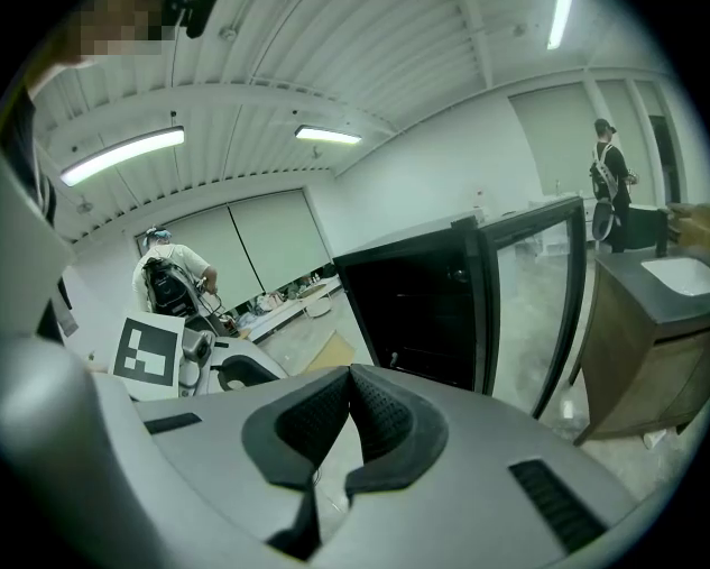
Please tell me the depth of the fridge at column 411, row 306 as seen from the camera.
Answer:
51.2 centimeters
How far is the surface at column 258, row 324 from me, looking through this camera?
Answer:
279.8 centimeters
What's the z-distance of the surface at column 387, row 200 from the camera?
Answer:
352.1 centimeters
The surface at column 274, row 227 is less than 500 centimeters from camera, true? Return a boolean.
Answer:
true
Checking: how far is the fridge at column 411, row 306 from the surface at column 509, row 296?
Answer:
28.9 centimeters
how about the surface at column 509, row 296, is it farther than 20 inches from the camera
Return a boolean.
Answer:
false
